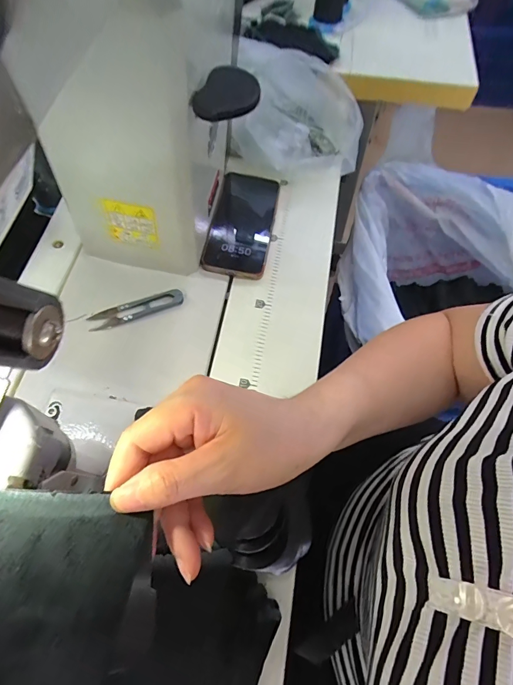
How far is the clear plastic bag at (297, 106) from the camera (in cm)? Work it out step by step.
Opposite edges: (281, 48), (281, 171)
True size ≈ 15.3 cm
Size in the image = 171 − 48 = 123 px
Focal length ≈ 390 px
Distance = focal length × true size / size in the image = 390 × 15.3 / 123 = 48.5 cm
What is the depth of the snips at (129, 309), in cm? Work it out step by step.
Opposite edges: (89, 321), (182, 292)
True size ≈ 10.8 cm
Size in the image = √((182 − 89)² + (321 − 292)²) = 97 px
Distance = focal length × true size / size in the image = 390 × 10.8 / 97 = 43.4 cm
